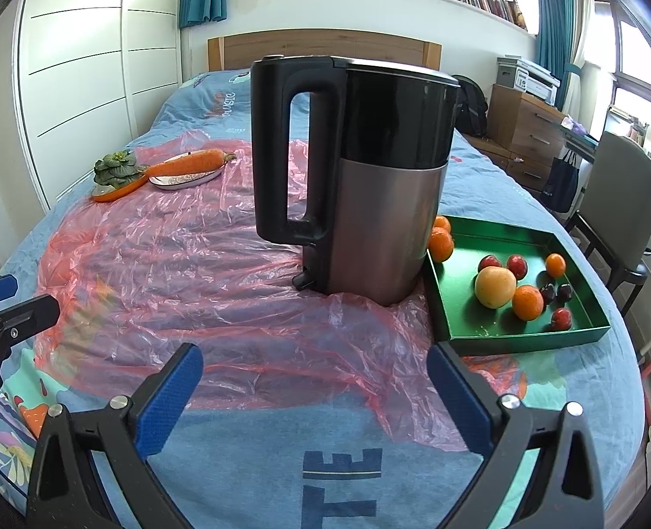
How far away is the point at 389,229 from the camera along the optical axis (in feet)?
0.74

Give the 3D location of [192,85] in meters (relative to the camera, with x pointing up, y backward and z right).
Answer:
(0.973, -1.077, -0.708)

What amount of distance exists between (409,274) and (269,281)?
6.05 inches

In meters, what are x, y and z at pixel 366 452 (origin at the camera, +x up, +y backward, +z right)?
(-0.143, -0.166, 0.033)

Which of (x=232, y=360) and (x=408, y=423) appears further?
(x=232, y=360)

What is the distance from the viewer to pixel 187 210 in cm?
39.5

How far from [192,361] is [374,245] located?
184 mm

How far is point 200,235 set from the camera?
35.2cm

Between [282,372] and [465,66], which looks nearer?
[282,372]

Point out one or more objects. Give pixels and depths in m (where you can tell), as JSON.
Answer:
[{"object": "green tray", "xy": [462, 318], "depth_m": 0.269}, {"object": "grey chair", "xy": [619, 192]}]

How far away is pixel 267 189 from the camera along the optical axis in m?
0.18

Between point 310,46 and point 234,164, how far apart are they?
141.0cm

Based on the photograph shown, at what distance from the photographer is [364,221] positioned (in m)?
0.23

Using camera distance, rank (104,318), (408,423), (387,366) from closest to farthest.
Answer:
(408,423) < (387,366) < (104,318)

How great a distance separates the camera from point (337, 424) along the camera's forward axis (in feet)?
0.61

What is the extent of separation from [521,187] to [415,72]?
2.431 feet

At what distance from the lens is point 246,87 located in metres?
1.03

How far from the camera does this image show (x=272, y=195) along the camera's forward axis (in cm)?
18.7
